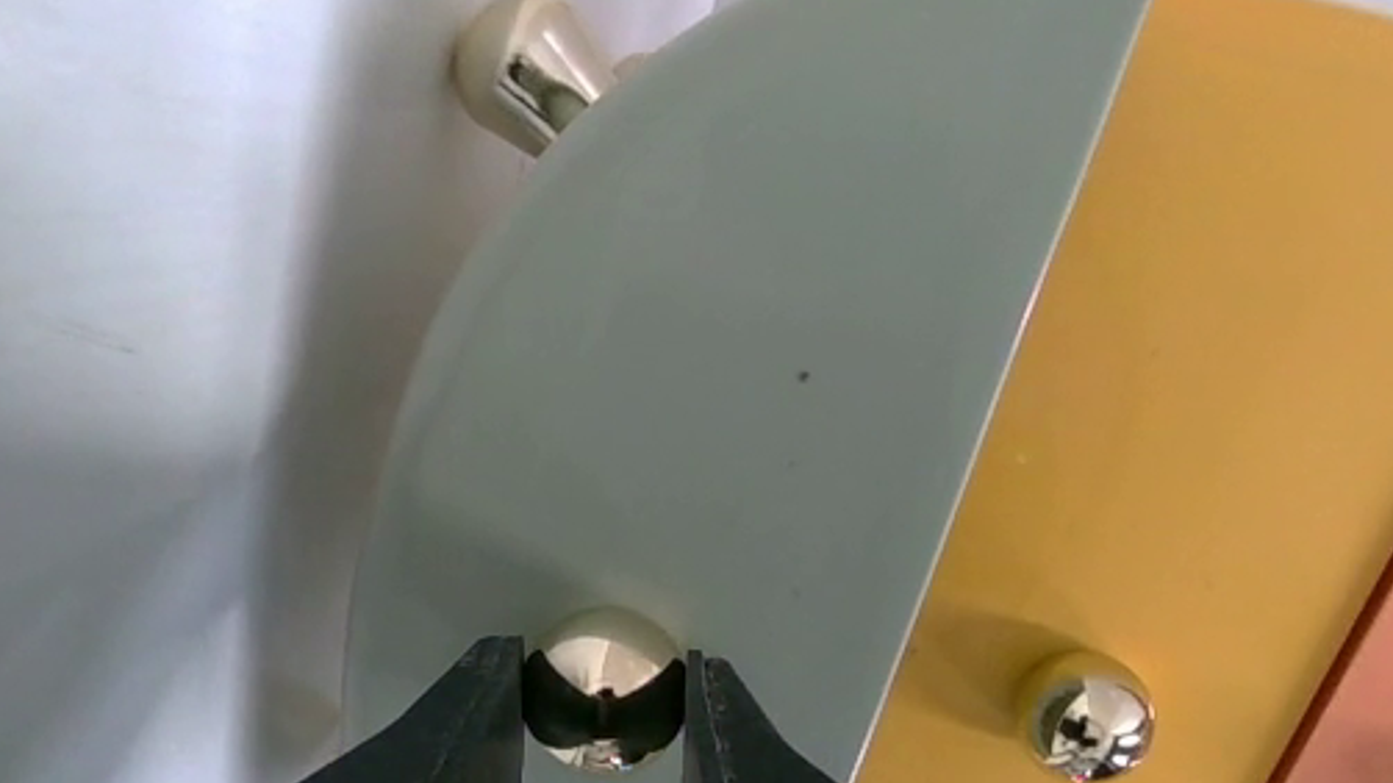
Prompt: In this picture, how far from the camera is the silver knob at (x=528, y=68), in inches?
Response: 7.5 inches

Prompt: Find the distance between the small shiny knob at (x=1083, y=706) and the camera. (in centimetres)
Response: 18.2 centimetres

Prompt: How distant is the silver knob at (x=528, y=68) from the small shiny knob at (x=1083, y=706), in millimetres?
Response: 145 millimetres

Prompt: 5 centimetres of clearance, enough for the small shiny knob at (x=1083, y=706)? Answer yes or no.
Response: yes

